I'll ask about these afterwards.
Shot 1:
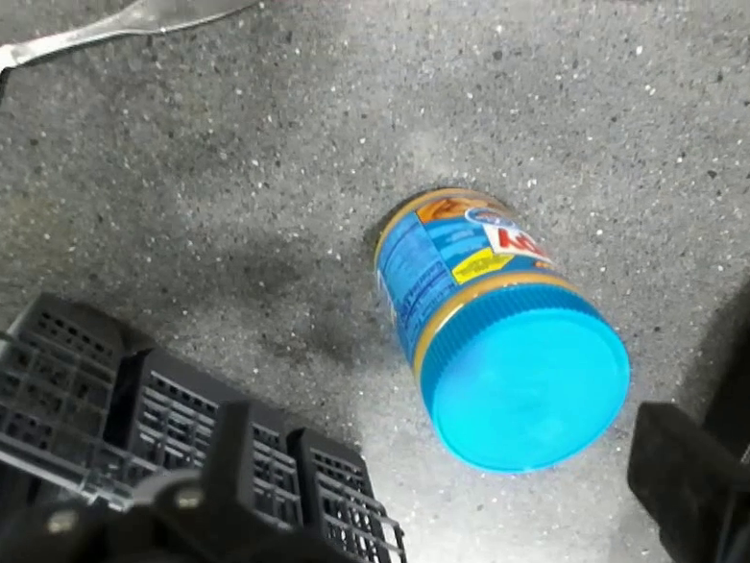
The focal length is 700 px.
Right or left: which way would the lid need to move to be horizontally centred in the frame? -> left
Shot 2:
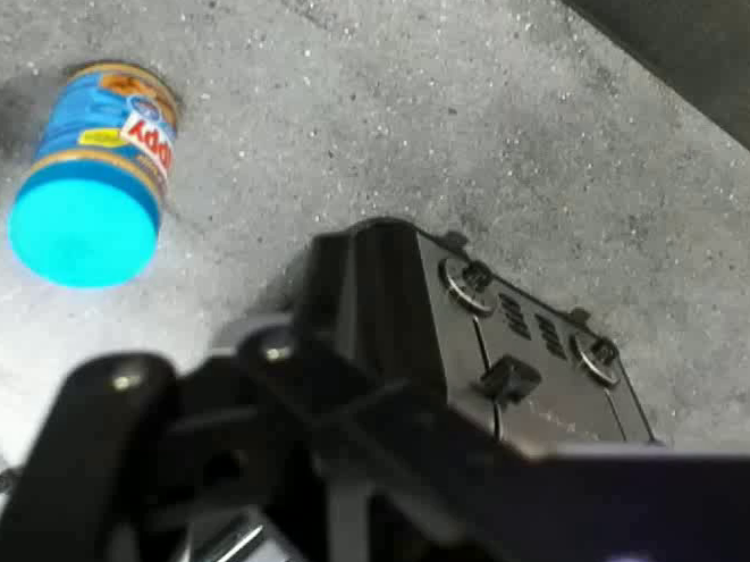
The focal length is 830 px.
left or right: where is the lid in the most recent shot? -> left
